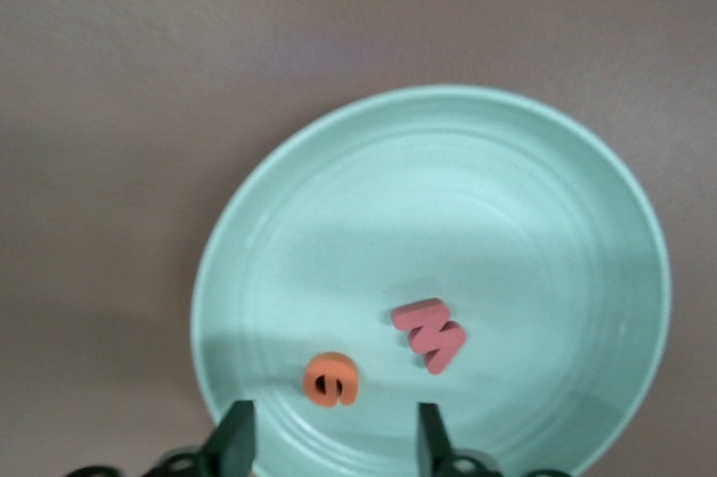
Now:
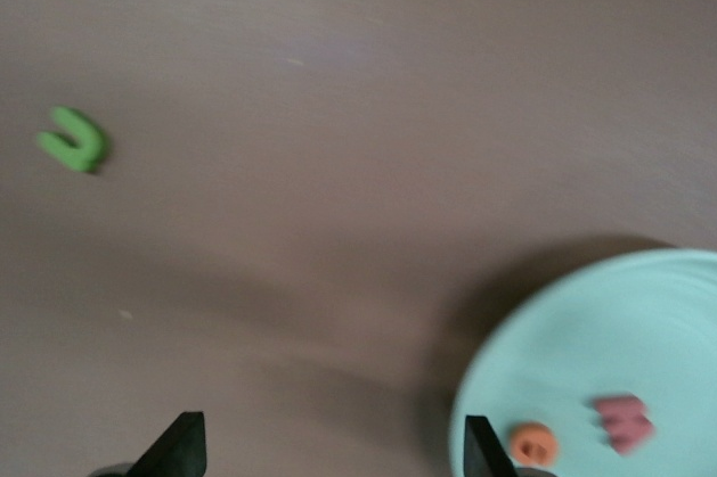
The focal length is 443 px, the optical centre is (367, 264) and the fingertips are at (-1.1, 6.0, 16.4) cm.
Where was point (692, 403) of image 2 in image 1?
[505, 296]
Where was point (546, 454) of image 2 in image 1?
[347, 388]
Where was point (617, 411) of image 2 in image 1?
[421, 321]
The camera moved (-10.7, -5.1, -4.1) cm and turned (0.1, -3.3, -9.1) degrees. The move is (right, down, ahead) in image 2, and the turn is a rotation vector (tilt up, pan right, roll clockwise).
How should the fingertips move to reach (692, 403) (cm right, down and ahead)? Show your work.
In image 1: (505, 296)
Lens distortion: small
With the camera's turn undone = (505, 296) rotated by (-0.1, 3.3, 9.1) degrees = (526, 321)
Parallax in x = 526 - 692 = -166 px
Pixels from centre = 526 - 367 = 159 px
Depth = (focal length * move right - pixels from centre * move ahead) / parallax = (443 * (-10.7) - 159 * (-4.1)) / (-166) = (-4740.1 - (-651.9)) / (-166) = -4088.2 / (-166) = 24.6 cm
Right of the camera ≈ 18.3 cm
Down from the camera ≈ 7.8 cm
From the fingertips = (right, down, depth) - fingertips = (18.3, 7.8, 24.6) - (-1.1, 6.0, 16.4) = (19.4, 1.8, 8.2) cm
Between the fingers? no
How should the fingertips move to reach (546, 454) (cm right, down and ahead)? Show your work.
In image 1: (347, 388)
Lens distortion: small
With the camera's turn undone = (347, 388) rotated by (-0.1, 3.3, 9.1) degrees = (353, 386)
Parallax in x = 353 - 546 = -193 px
Pixels from centre = 353 - 367 = -14 px
Depth = (focal length * move right - pixels from centre * move ahead) / parallax = (443 * (-10.7) - (-14) * (-4.1)) / (-193) = (-4740.1 - 57.4) / (-193) = -4797.5 / (-193) = 24.9 cm
Right of the camera ≈ 10.2 cm
Down from the camera ≈ 10.8 cm
From the fingertips = (right, down, depth) - fingertips = (10.2, 10.8, 24.9) - (-1.1, 6.0, 16.4) = (11.3, 4.8, 8.5) cm
Between the fingers? no
